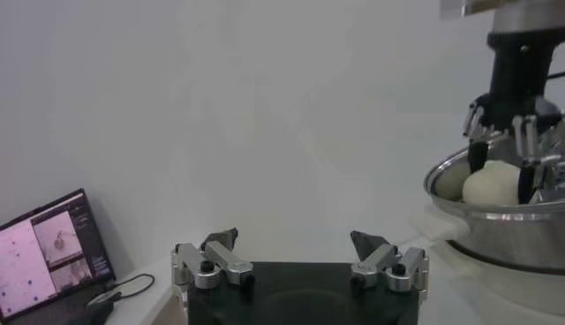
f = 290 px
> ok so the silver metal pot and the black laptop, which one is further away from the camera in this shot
the black laptop
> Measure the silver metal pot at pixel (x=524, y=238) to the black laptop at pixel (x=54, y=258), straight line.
0.977m
